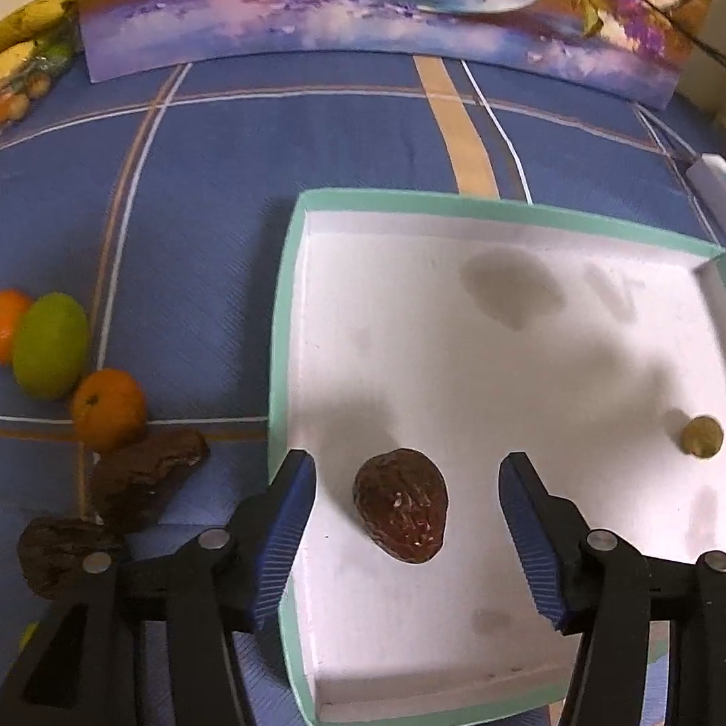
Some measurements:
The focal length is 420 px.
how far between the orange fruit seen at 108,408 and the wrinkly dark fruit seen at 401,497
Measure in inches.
5

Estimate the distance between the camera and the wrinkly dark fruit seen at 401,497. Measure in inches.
5

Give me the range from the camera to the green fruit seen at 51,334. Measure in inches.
5

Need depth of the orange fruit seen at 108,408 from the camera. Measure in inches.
5

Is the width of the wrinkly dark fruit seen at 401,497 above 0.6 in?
yes

